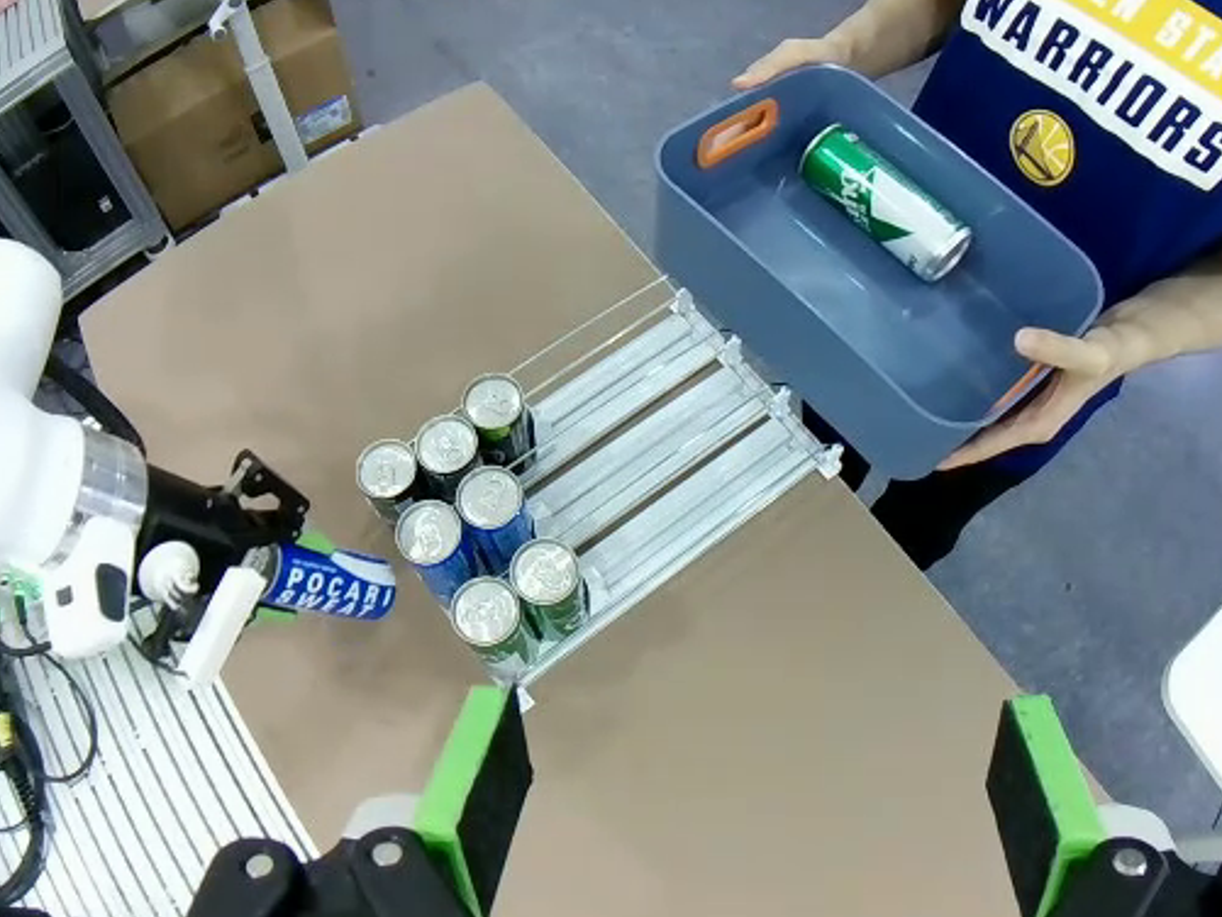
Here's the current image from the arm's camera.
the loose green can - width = 5.2 cm
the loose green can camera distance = 65.7 cm
